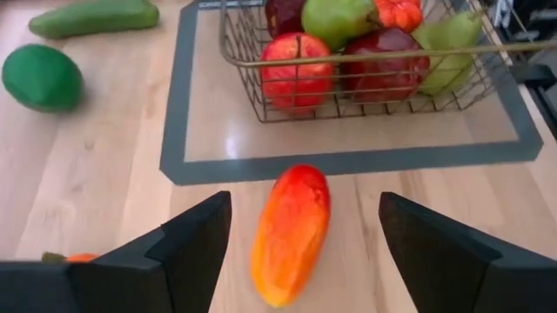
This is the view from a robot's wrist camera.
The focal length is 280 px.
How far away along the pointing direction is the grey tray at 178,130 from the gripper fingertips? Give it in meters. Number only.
0.214

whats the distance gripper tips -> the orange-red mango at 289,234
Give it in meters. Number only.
0.108

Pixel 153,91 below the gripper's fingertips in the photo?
no

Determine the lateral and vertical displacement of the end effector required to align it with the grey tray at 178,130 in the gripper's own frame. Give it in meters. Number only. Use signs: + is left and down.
(0.127, 0.023)

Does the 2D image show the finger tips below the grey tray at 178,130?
yes

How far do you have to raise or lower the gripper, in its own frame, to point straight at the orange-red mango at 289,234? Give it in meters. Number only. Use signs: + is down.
0.070

